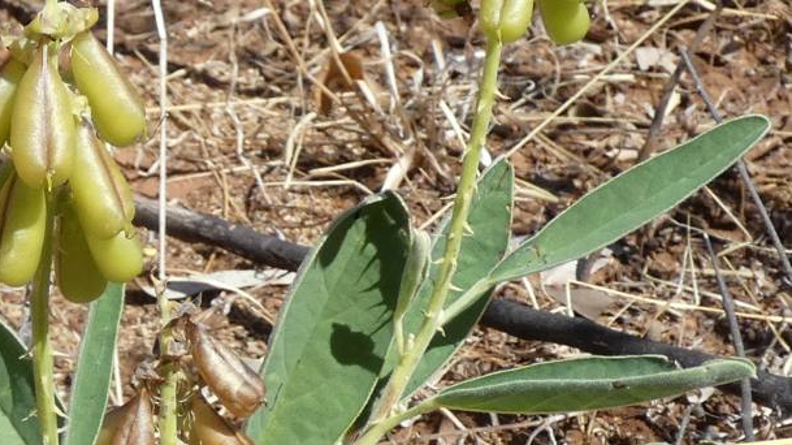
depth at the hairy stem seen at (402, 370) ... 56 centimeters
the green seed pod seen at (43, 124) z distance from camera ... 42 centimeters
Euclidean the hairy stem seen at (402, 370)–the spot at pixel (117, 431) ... 10 centimeters
